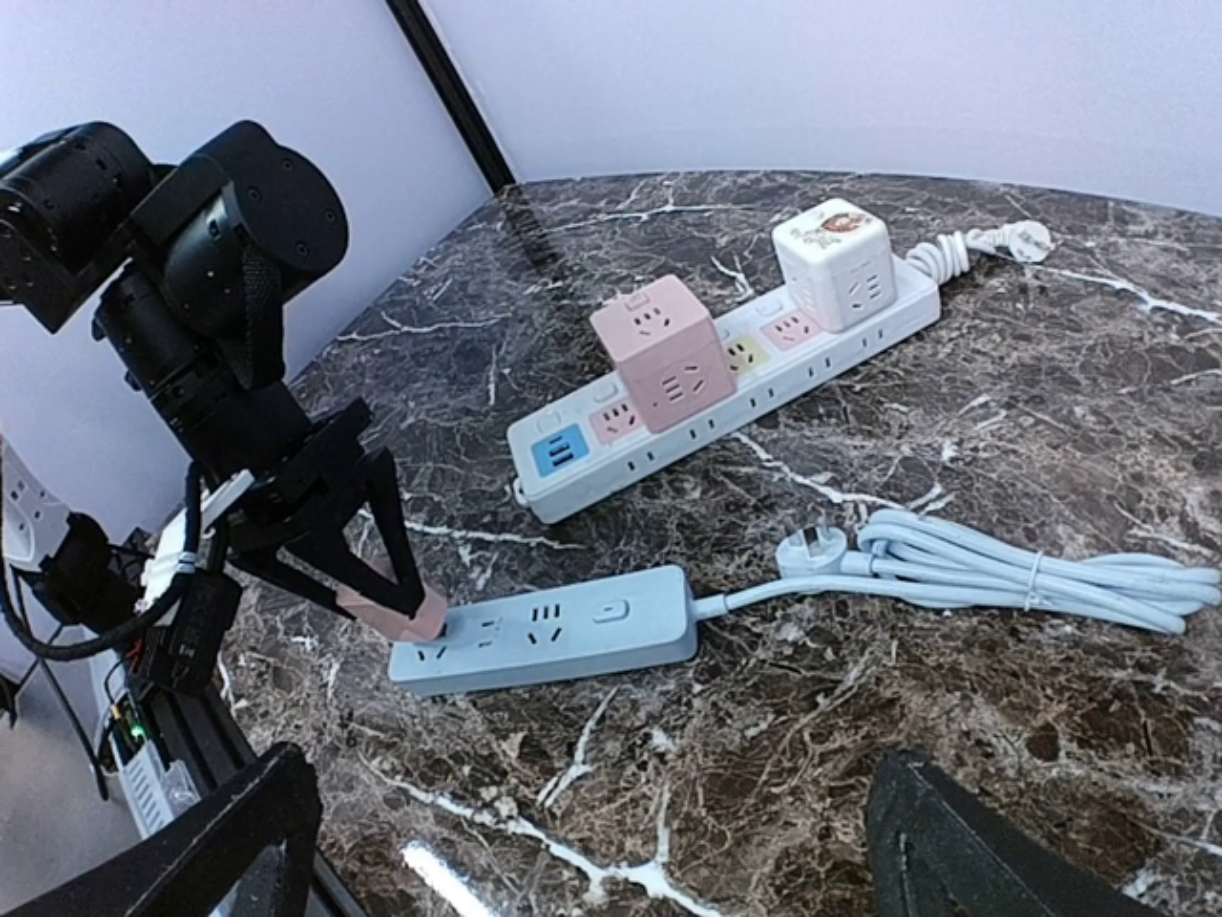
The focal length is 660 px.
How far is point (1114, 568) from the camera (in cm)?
20.8
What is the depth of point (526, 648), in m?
0.322
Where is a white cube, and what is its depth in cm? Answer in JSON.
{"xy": [833, 249], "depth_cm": 34.1}
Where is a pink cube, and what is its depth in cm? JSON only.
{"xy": [659, 339], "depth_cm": 34.7}
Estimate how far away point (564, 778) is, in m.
0.294
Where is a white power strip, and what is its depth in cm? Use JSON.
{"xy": [579, 449], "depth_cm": 40.2}
